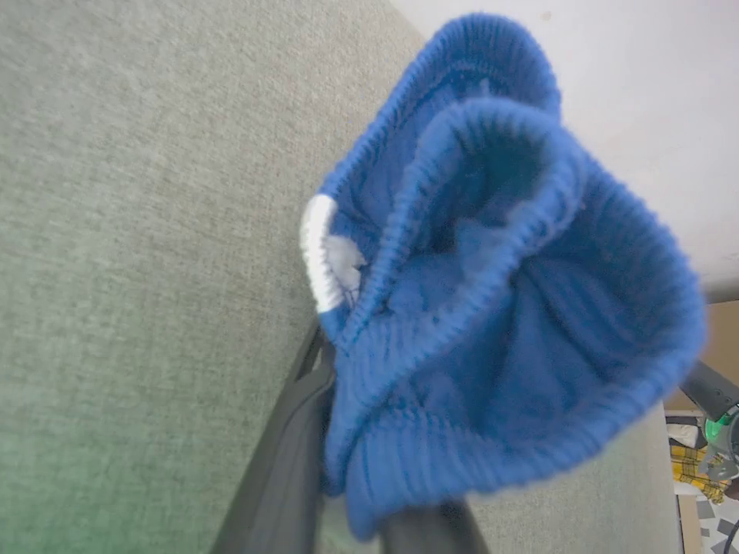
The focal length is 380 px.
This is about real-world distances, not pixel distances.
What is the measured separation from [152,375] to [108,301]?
0.021 m

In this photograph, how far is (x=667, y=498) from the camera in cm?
38.1

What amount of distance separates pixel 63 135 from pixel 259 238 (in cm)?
5.6

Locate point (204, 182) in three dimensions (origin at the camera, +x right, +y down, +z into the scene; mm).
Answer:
(-50, -28, 112)

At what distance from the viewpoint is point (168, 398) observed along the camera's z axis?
9.3 cm

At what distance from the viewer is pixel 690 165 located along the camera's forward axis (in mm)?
543

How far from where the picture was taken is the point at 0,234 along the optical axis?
3.03 inches

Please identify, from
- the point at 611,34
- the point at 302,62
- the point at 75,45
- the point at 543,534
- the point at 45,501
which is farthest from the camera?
the point at 611,34

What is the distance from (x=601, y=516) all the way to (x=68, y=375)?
0.320 meters

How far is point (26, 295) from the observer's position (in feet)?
0.256

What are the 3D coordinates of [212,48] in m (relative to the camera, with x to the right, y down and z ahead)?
(-0.055, -0.080, 0.127)

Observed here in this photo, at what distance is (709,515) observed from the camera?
160.7cm

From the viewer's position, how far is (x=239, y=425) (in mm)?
103

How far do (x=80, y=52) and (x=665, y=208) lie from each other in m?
0.810

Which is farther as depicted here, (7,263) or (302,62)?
(302,62)

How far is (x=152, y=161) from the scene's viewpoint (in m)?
0.103
